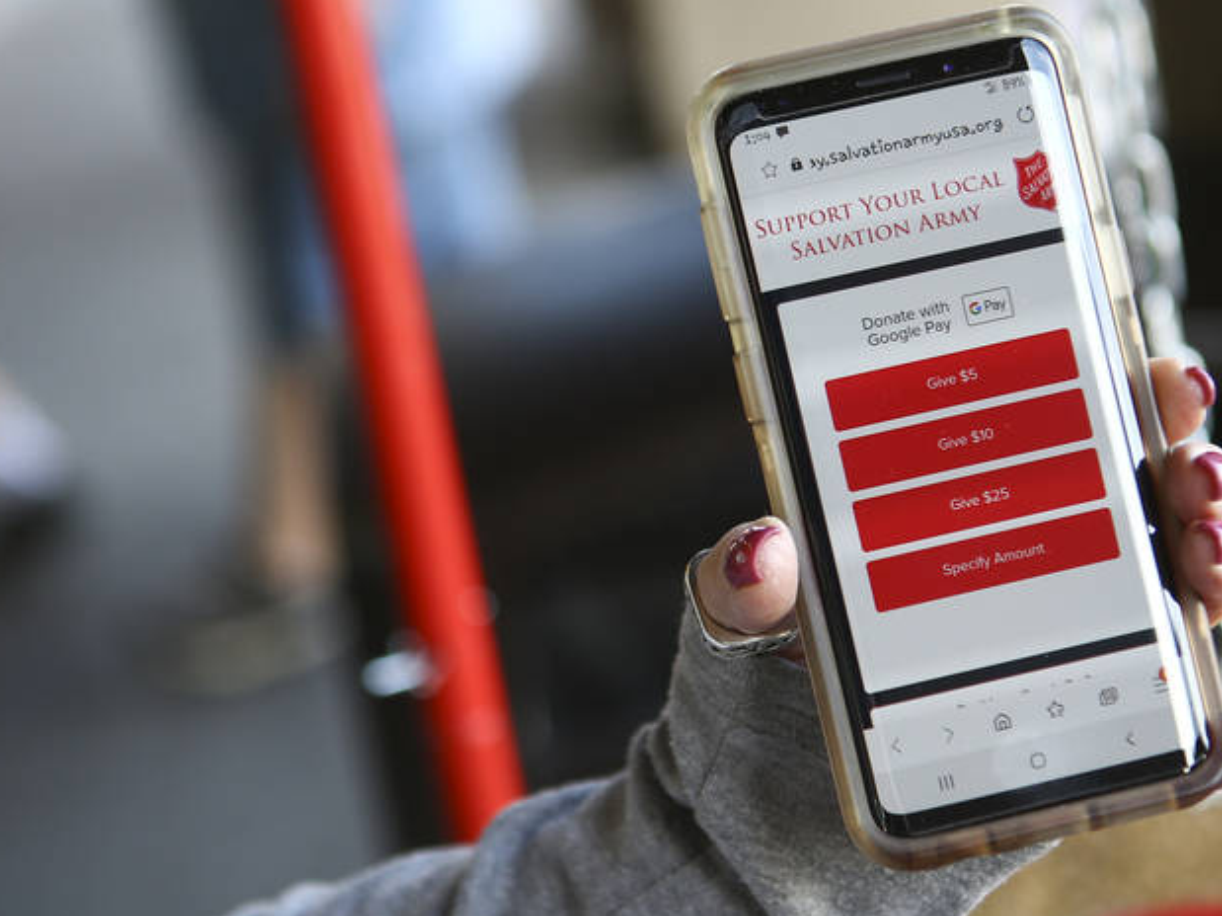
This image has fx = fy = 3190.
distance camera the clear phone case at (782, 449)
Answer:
60.8 centimeters
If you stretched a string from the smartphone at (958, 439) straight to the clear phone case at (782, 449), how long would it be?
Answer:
3.4 centimeters
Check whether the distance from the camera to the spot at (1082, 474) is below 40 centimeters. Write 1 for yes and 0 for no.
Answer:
0
